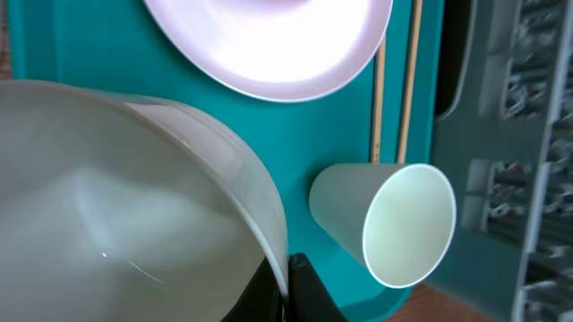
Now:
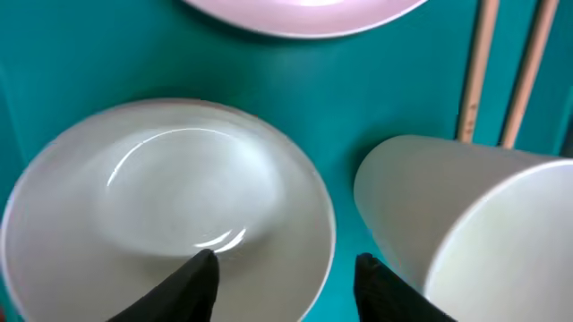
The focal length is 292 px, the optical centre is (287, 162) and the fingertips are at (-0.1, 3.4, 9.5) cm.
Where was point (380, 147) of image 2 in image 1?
[323, 171]
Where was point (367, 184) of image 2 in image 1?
[320, 194]
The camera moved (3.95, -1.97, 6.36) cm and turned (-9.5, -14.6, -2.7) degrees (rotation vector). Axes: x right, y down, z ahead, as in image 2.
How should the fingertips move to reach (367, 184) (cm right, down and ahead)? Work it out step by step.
Match in image 1: (320, 194)
Lens distortion: small
Corrected for the turn = (320, 194) rotated by (9.5, 14.6, 2.7) degrees = (399, 149)
Shift in y = 149 - 184 = -35 px
Pixels from centre = 149 - 162 = -13 px
Depth = (focal length * move down - pixels from centre * move ahead) / shift = (292 * (-1.97) - (-13) * 6.36) / (-35) = (-575.24 - (-82.68)) / (-35) = -492.56 / (-35) = 14.1 cm
Right of the camera = (x - centre x) * depth / focal length = (367 - 287) * 14.1 / 292 = 3.9 cm
Down from the camera = (y - centre y) * depth / focal length = (184 - 162) * 14.1 / 292 = 1.1 cm
Offset = (right, down, depth) - fingertips = (3.9, 1.1, 14.1) - (-0.1, 3.4, 9.5) = (4.0, -2.3, 4.6) cm
Between the fingers? no
